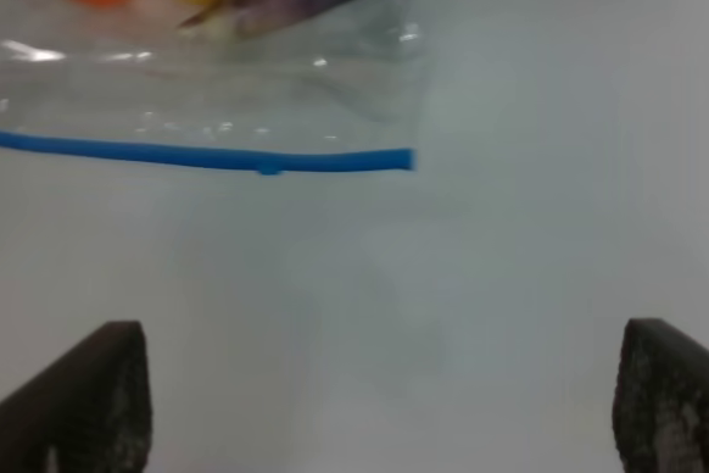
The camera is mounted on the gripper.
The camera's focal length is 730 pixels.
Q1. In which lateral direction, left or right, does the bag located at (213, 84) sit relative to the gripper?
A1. left

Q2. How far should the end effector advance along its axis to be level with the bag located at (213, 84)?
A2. 37 cm

